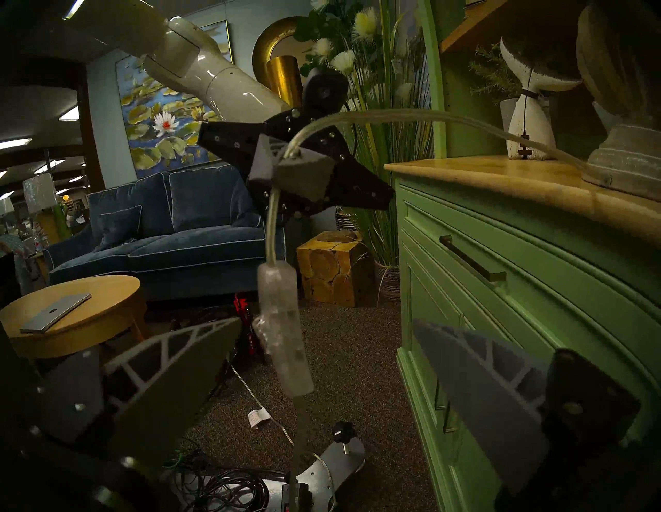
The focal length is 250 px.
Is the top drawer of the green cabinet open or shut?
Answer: The top drawer of the green cabinet is shut.
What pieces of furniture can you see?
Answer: Blue sofa, round wooden table, green cabinet, wooden cube stool or side table
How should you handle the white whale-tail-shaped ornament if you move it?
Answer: Grip the body gently, keep it upright
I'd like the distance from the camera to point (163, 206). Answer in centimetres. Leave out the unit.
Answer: 192
